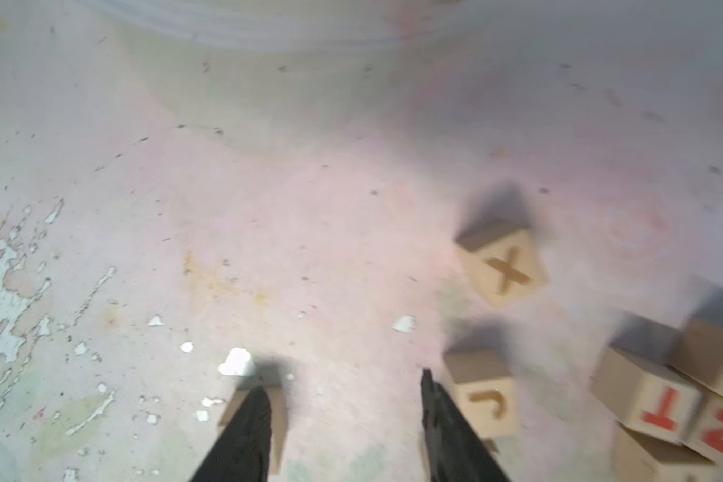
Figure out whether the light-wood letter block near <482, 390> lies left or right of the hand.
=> Right.
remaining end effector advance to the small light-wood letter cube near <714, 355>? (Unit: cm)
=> 7.1 cm.
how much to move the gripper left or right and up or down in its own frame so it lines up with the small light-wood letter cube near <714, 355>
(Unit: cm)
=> Right: 19.7 cm; down: 6.6 cm.
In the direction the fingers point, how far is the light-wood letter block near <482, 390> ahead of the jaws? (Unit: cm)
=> 5.7 cm.
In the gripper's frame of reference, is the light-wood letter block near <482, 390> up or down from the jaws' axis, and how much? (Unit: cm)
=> Down: 7.4 cm.
